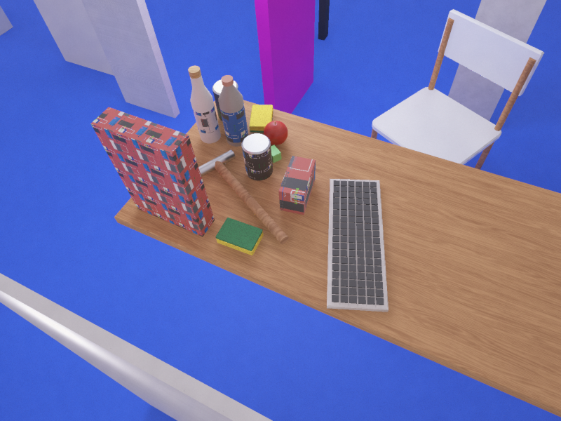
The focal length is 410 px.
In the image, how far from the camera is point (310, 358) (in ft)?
5.79

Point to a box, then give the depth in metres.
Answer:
[156,169], 0.863 metres

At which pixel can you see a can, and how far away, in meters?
[257,156], 1.041 meters

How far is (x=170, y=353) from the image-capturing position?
71.11 inches

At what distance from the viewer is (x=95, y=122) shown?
2.776ft

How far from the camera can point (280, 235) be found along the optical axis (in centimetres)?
98.7

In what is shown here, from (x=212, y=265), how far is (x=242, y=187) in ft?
3.46

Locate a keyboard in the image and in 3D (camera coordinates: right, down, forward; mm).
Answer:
(356, 247), at (178, 86, 971)

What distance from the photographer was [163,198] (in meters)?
0.96

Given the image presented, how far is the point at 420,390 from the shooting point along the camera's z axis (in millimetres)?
1673

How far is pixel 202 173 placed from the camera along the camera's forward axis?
1.12m

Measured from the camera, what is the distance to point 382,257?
3.121 feet

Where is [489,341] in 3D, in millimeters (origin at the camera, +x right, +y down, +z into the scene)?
(426, 266, 844)

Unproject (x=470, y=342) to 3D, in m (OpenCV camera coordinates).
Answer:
(0.387, 0.269, 0.844)

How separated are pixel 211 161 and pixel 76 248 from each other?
137.6cm

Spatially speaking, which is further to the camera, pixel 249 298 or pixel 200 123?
pixel 249 298

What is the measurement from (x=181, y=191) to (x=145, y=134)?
0.465 feet

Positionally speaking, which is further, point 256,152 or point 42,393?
point 42,393

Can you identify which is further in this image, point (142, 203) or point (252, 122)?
point (252, 122)

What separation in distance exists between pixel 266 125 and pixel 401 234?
18.74 inches

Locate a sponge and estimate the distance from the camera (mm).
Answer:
(240,236), 989 mm
